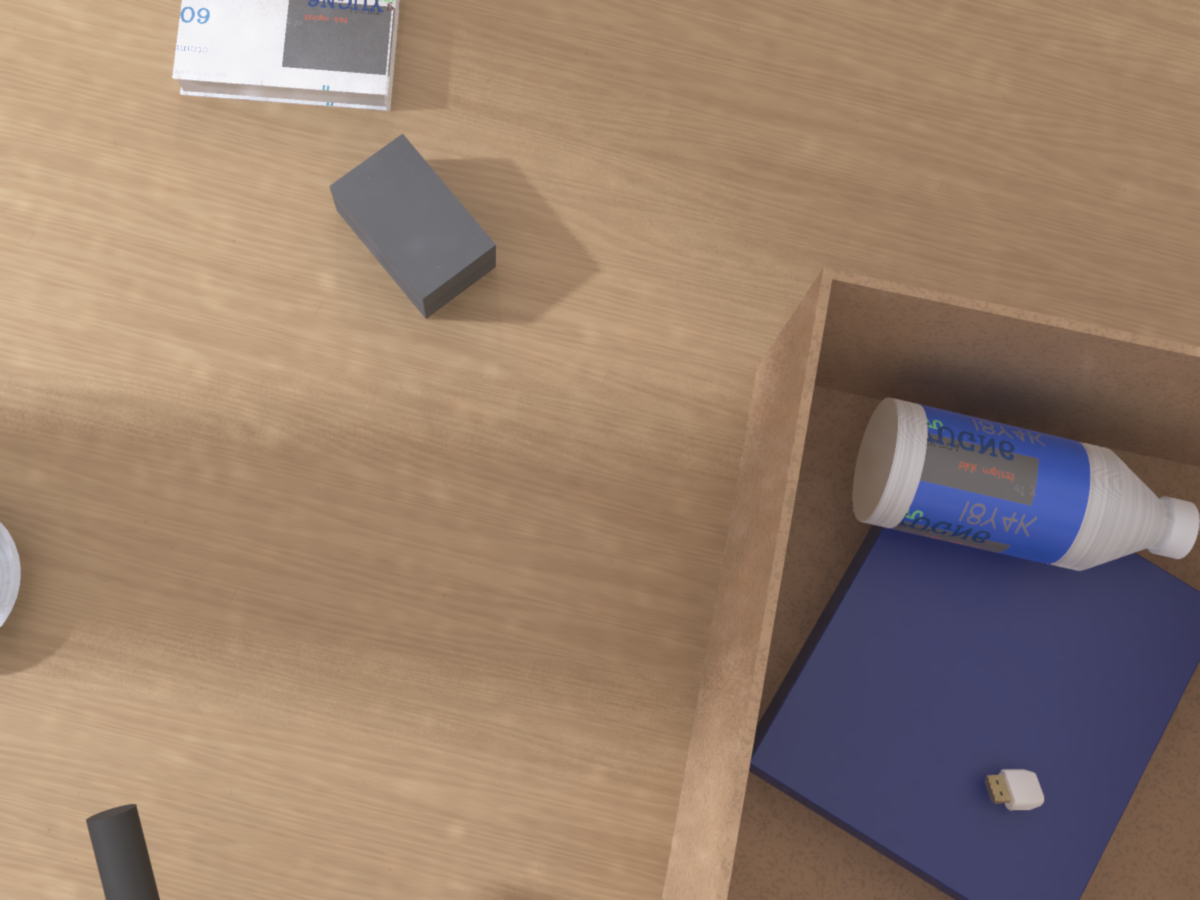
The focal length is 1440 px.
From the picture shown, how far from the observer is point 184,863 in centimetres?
73.7

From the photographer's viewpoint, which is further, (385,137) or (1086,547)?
(385,137)

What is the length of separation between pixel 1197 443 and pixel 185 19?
607 mm

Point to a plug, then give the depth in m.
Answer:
(1015, 789), 0.718 m

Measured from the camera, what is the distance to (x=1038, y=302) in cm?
83.4

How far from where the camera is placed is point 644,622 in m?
0.78

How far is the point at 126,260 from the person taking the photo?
80.2 centimetres

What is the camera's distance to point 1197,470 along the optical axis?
2.677ft

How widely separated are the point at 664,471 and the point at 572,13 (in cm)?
28.1

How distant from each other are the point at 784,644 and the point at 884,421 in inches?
5.51

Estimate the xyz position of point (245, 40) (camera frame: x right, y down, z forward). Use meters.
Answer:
(-0.200, -0.231, 0.812)

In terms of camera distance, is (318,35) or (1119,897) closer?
(1119,897)

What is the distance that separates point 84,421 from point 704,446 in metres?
0.34

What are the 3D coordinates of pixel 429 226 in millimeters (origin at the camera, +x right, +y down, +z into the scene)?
(-93, -121, 780)

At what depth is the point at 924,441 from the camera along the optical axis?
2.280 ft

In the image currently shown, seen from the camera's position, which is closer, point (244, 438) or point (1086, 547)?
point (1086, 547)

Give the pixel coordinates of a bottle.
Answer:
(1010, 490)

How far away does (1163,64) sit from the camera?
0.87 m

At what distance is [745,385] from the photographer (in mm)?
811
